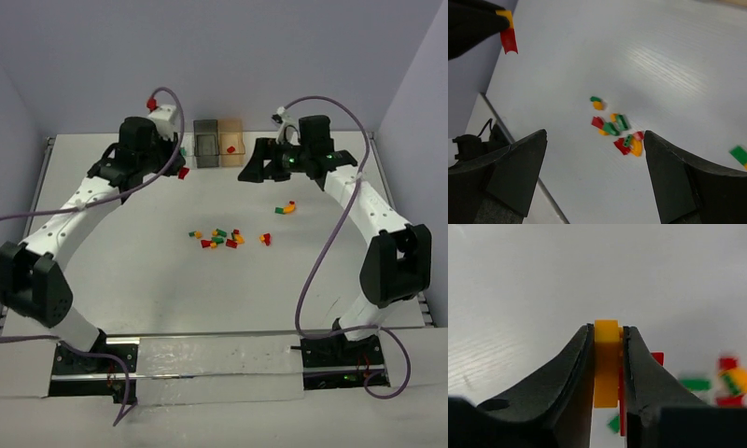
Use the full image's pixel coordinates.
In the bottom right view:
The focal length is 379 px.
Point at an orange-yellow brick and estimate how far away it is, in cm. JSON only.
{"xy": [604, 360], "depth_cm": 14.1}
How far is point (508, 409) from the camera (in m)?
0.069
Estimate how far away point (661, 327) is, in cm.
39.8
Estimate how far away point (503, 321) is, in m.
0.369
